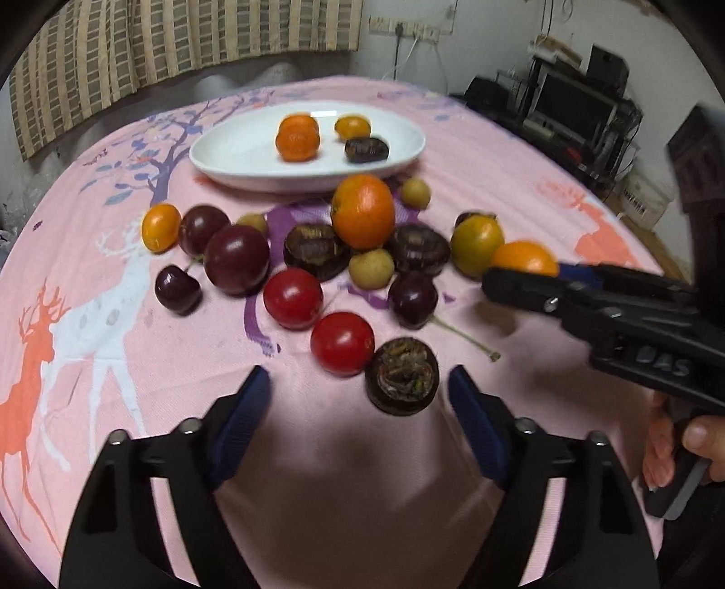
Someone named the side of the round orange at (363, 209) that the orange tomato at (162, 219) is on and got it right. Which side did they name, right or left?
=> Left
To crop this photo so the monitor is cut out but the round orange at (363, 209) stays in, which side should be trimmed: right or left?
=> Right
If this photo were printed as a transparency, would the monitor appear on the right or left when viewed face-up?
=> Right
In a 1x2 grid whose cells are indexed by increasing x, which cell contains the white oval plate at (238, 154), column 1 or column 0?
=> Column 0
When handing tools across in bottom-to-top image order, which of the round orange at (363, 209) or the monitor passes over last?
=> The monitor
